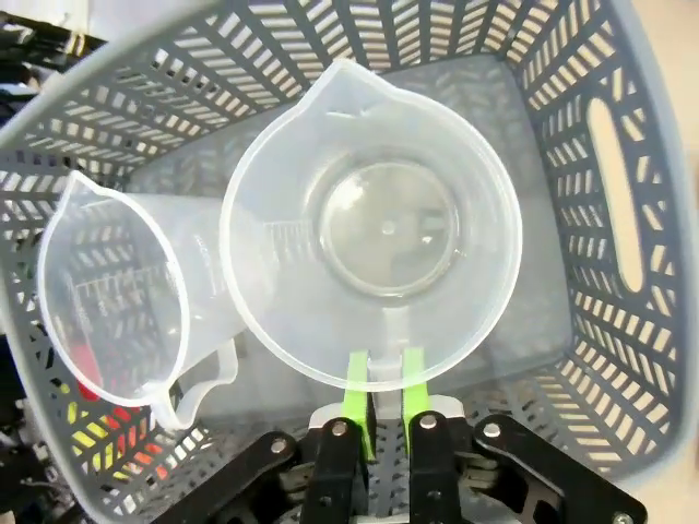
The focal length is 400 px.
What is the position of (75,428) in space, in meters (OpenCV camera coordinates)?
(-0.158, 0.092, 0.175)

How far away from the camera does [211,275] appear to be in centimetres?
15.7

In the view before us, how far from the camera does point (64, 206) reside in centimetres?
14.5

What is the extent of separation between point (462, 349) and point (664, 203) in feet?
0.292

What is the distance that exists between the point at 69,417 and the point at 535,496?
228 millimetres

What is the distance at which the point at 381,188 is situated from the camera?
222 mm

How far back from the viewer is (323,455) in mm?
95

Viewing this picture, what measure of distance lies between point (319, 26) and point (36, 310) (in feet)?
0.678

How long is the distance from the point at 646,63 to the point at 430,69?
0.144 m

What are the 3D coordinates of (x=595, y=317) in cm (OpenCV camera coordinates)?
(13.3, 2.7, 18.7)

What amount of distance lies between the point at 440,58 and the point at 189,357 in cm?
21.0

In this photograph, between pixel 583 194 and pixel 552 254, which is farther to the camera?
pixel 552 254

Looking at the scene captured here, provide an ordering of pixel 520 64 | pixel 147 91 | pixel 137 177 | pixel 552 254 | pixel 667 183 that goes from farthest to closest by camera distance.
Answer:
pixel 137 177, pixel 552 254, pixel 520 64, pixel 147 91, pixel 667 183

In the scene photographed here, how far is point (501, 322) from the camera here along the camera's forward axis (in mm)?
231

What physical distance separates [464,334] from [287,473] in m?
0.070

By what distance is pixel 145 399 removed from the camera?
14.9 centimetres

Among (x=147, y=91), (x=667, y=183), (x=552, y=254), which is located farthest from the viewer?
(x=552, y=254)

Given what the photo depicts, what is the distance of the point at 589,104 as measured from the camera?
13.9cm

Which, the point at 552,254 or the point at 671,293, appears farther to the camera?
the point at 552,254

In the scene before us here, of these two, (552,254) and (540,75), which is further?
(552,254)

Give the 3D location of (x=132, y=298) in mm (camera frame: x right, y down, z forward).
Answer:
(-135, 19, 220)

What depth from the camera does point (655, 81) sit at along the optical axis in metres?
0.092

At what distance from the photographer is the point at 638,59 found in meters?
0.093
